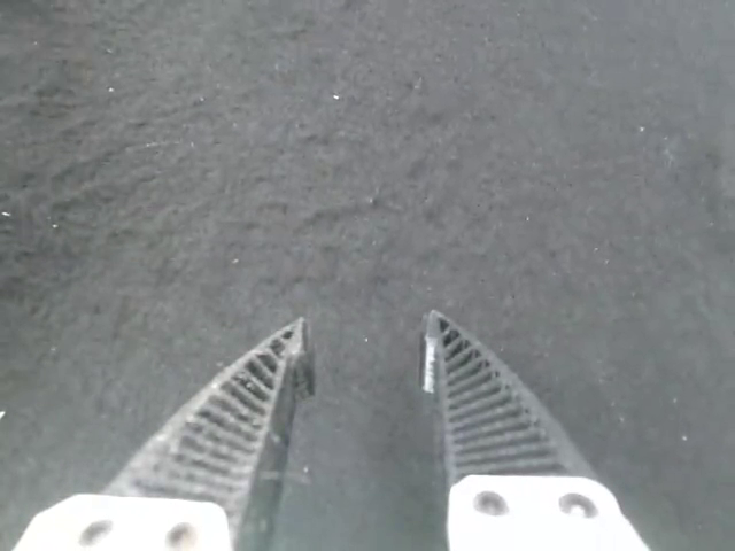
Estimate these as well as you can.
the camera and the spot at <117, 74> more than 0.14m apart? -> Yes.
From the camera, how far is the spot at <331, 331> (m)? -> 0.170m.
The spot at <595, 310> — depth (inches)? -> 7.2in.
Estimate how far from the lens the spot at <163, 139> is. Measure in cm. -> 18.7cm.
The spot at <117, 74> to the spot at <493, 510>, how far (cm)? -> 19.4cm.
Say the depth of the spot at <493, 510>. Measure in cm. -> 7.8cm.
